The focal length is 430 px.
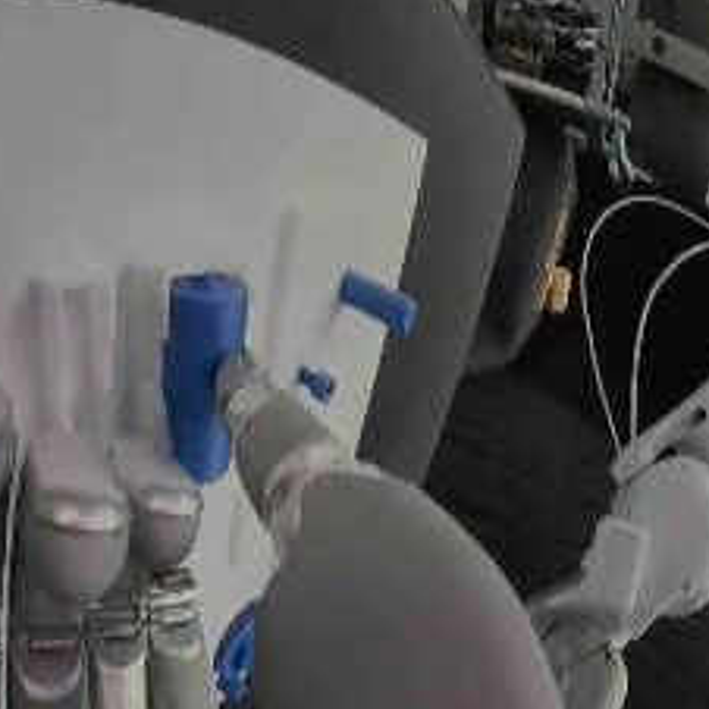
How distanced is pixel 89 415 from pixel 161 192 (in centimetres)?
6.5

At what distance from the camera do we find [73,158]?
9.8 centimetres

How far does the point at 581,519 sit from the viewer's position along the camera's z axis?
1827mm

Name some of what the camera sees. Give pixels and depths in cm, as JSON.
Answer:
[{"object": "blue block", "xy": [202, 374], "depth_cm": 12.7}]

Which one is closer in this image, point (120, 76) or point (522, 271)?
point (120, 76)

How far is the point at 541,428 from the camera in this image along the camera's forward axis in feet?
8.181

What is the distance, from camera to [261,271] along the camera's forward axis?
0.601 feet

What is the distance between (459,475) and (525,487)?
1.216 ft

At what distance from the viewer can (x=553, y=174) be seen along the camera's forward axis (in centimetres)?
133.4

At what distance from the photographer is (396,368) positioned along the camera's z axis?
1.357 feet

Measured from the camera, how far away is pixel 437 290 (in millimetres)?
448

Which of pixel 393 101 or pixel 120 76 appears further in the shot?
pixel 393 101

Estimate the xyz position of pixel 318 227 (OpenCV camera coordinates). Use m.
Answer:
(-0.016, -0.050, 0.212)

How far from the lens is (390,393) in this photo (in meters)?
0.423

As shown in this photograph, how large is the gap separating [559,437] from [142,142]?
2732mm

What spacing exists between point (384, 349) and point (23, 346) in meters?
0.290

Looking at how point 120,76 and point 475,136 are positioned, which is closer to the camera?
point 120,76

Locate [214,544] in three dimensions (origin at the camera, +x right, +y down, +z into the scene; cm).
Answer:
(-7.6, 8.3, 21.4)
